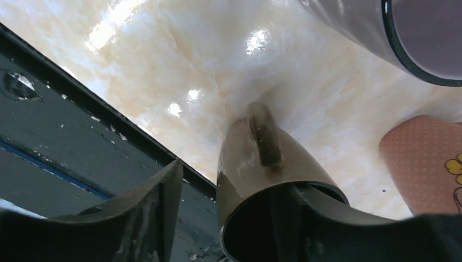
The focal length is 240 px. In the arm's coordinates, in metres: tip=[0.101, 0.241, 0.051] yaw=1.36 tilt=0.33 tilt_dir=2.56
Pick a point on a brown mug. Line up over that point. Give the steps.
Brown mug: at (256, 158)
Spot straight below the gripper: (224, 165)
Error right in the image ≈ 0.016 m
Error up in the image ≈ 0.015 m
Image right, in the arm's axes = (cos(yaw), sin(yaw)) = (cos(1.36), sin(1.36)) = (0.209, 0.978)
Image up, in the arm's axes = (-sin(yaw), cos(yaw)) = (-0.978, 0.209)
Move = error right × image right + error up × image up = 0.016 × (0.209, 0.978) + 0.015 × (-0.978, 0.209) = (-0.011, 0.019) m
Goal = tip + move = (0.101, 0.241) + (-0.011, 0.019) = (0.090, 0.260) m
Length of the move = √((-0.011)² + 0.019²) = 0.022 m
Already lined up (within 0.02 m)? 0.022 ≥ 0.02, so no
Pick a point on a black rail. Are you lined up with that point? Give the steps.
Black rail: at (54, 136)
Spot straight below the gripper: (224, 165)
Error right in the image ≈ -0.119 m
Error up in the image ≈ 0.004 m
Image right, in the arm's axes = (cos(yaw), sin(yaw)) = (cos(1.36), sin(1.36)) = (0.209, 0.978)
Image up, in the arm's axes = (-sin(yaw), cos(yaw)) = (-0.978, 0.209)
Move = error right × image right + error up × image up = -0.119 × (0.209, 0.978) + 0.004 × (-0.978, 0.209) = (-0.029, -0.116) m
Goal = tip + move = (0.101, 0.241) + (-0.029, -0.116) = (0.072, 0.125) m
Length of the move = √((-0.029)² + (-0.116)²) = 0.120 m
Lined up (within 0.02 m)? 0.120 ≥ 0.02, so no
